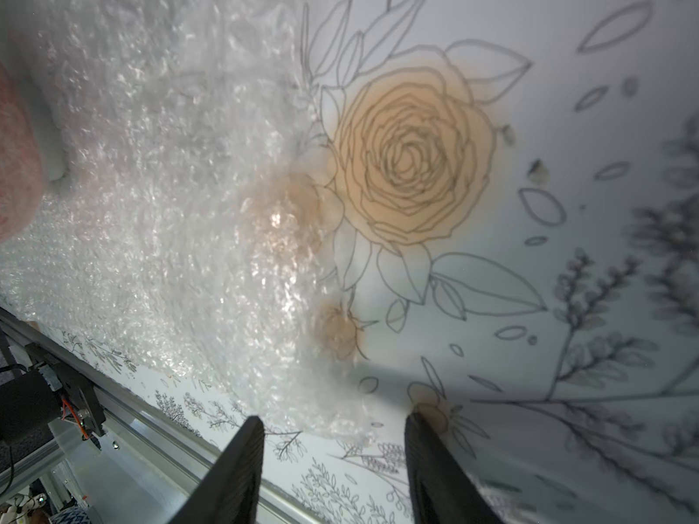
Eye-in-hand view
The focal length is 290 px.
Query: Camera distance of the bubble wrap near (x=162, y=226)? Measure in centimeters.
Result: 12.9 cm
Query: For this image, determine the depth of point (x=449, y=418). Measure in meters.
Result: 0.089 m
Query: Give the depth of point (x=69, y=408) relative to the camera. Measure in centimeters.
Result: 31.4 cm
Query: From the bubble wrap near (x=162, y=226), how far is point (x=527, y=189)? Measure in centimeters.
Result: 13.9 cm
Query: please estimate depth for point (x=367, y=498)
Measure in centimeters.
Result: 11.9 cm
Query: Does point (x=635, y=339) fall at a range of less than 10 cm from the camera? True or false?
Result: True
